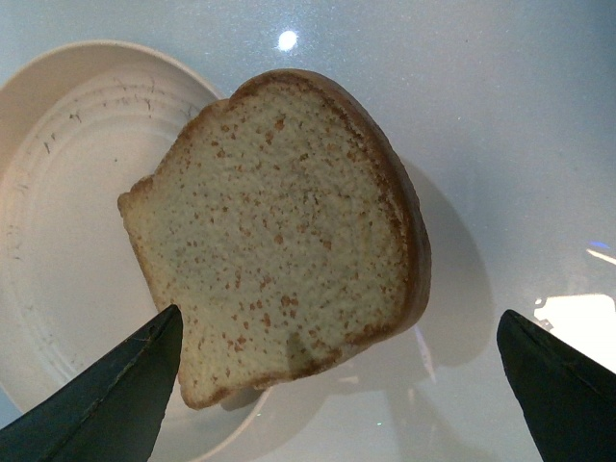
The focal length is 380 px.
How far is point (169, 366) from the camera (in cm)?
9.3
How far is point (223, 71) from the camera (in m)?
0.204
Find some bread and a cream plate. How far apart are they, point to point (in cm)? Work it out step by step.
Bread: at (274, 225), depth ≈ 13.7 cm
Cream plate: at (97, 110), depth ≈ 21.6 cm
Difference in the image plane ≈ 12.7 cm
Depth difference = 21.6 - 13.7 = 7.9 cm
Distance = √(difference in the image plane² + depth difference²) = √(12.7² + 7.9²) = 15.0 cm
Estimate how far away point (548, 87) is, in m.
0.160
